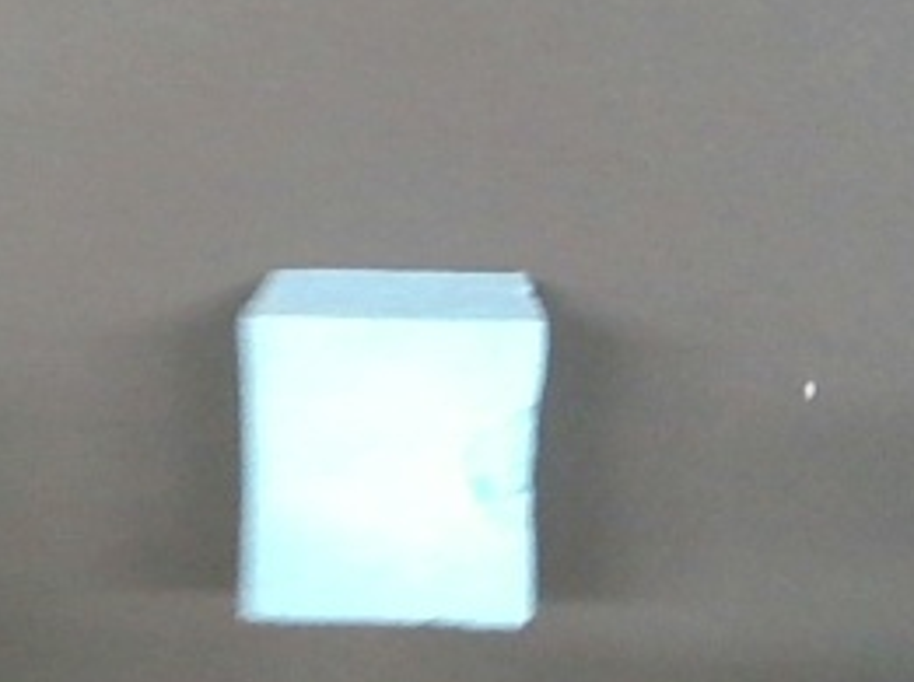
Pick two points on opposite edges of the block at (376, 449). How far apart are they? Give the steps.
True span ~ 5.7 cm
Edge pixels: (239, 449), (537, 449)
Apparent span = 537 - 239 = 298 px
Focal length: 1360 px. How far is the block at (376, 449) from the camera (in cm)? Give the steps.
Depth = focal length * true span / apparent span = 1360 * 5.7 / 298 = 26.0 cm
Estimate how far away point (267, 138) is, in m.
0.316
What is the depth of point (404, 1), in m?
0.309
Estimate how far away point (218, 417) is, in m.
0.328
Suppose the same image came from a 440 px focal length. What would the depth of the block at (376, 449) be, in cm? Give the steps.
Depth = focal length * true span / apparent span = 440 * 5.7 / 298 = 8.4 cm
